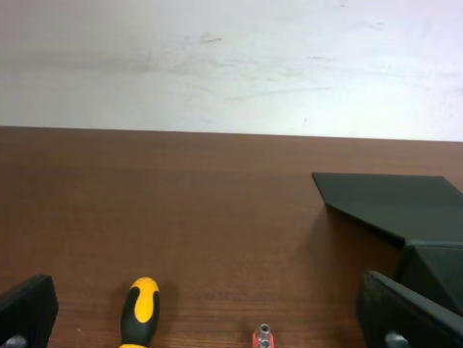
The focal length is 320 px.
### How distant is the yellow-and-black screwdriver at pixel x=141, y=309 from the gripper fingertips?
Looks like 0.176 metres.

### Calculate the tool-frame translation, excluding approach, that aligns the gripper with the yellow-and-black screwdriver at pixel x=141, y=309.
Go 0.052 metres to the left and 0.130 metres down.

